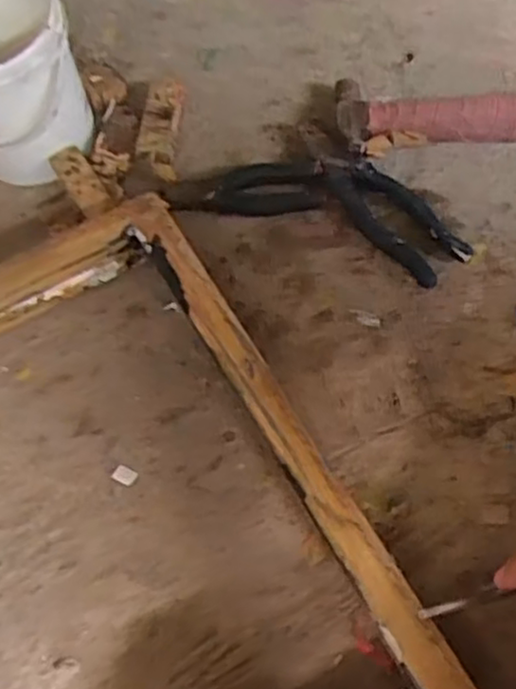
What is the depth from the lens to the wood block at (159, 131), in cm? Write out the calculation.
Edge pixels: (167, 79), (156, 179)
True size parallel to the image plane ≈ 8.9 cm
Size in pixels = √((167 − 156)² + (179 − 79)²) = 101 px
Focal length ≈ 700 px
Distance = focal length × true size ÷ size in pixels = 700 × 8.9 ÷ 101 = 61.7 cm
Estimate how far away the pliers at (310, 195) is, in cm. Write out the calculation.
Edge pixels: (193, 180), (464, 262)
True size parallel to the image plane ≈ 24.2 cm
Size in pixels = √((464 − 193)² + (262 − 180)²) = 283 px
Distance = focal length × true size ÷ size in pixels = 700 × 24.2 ÷ 283 = 59.9 cm
